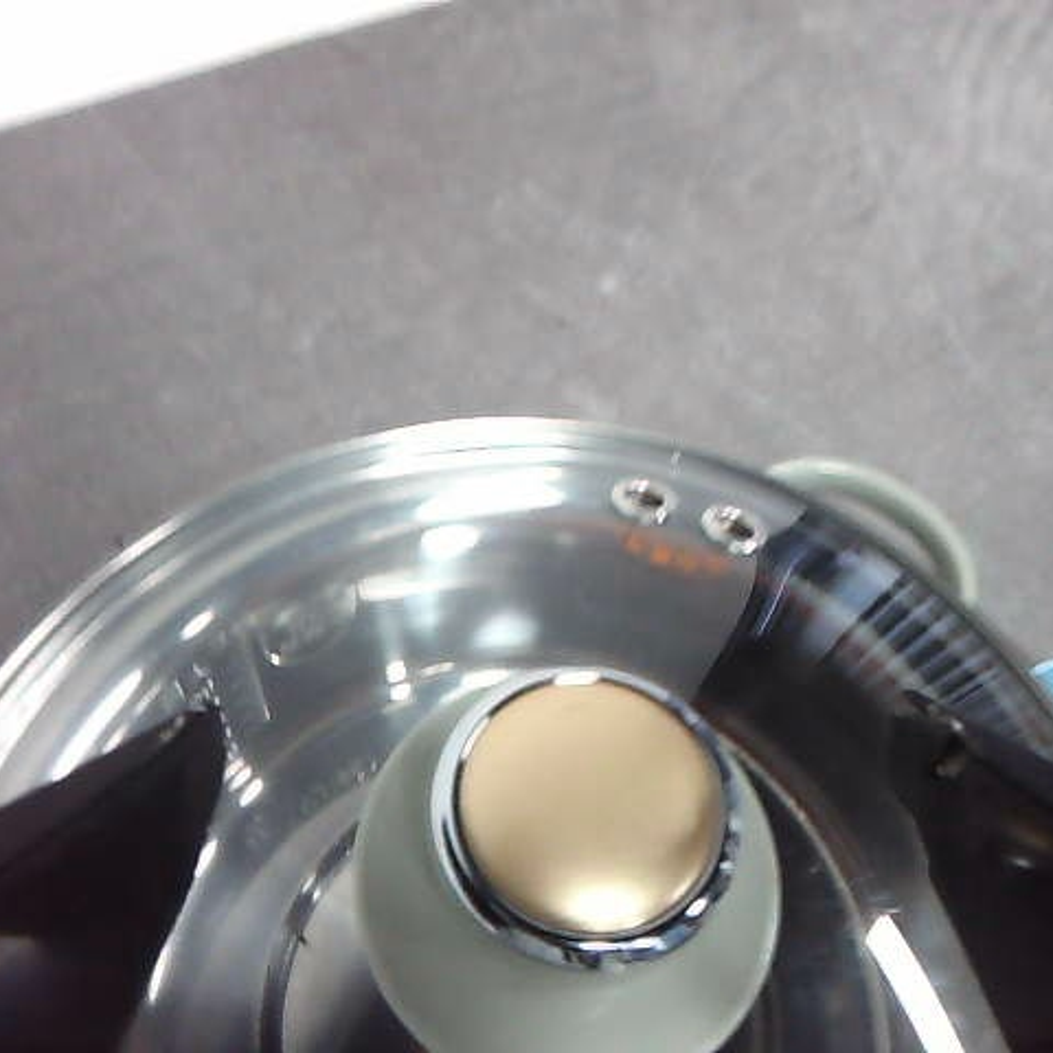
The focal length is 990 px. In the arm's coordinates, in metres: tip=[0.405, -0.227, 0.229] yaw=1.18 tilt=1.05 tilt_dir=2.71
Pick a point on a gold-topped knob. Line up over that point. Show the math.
Gold-topped knob: at (591, 821)
Going straight down, the gripper lands at: (551, 791)
Gap right in the image ≈ 0.005 m
Gap up in the image ≈ -0.004 m
Image right, in the arm's axes = (cos(yaw), sin(yaw)) = (cos(1.18), sin(1.18)) = (0.381, 0.925)
Image up, in the arm's axes = (-sin(yaw), cos(yaw)) = (-0.925, 0.381)
Move = gap right × image right + gap up × image up = 0.005 × (0.381, 0.925) + (-0.004) × (-0.925, 0.381) = (0.006, 0.003) m
Goal = tip + move = (0.405, -0.227) + (0.006, 0.003) = (0.411, -0.224) m
Distance to move = √(0.006² + 0.003²) = 0.007 m
Lined up already (within 0.02 m)? 0.007 < 0.02, so yes
